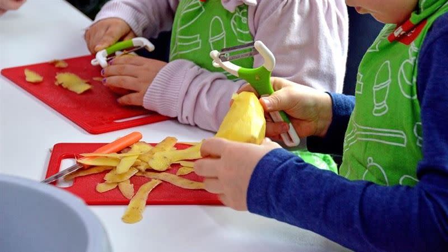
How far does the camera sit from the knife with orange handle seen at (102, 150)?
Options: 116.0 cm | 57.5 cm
116.0 cm

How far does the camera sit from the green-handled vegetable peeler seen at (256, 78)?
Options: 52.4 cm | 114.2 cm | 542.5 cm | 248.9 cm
114.2 cm

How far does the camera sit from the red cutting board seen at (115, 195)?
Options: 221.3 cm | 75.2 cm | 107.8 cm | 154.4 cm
107.8 cm

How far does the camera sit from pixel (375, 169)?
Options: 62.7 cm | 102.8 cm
102.8 cm

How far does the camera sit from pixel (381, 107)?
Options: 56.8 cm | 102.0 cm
102.0 cm

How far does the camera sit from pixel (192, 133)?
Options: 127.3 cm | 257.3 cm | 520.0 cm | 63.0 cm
127.3 cm

